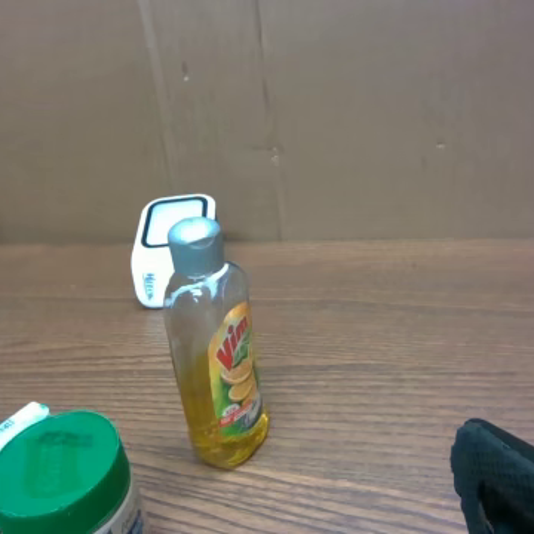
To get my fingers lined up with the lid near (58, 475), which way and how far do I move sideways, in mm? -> 79 mm left, roughly.
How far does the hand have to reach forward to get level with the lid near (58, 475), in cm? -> 9.2 cm.
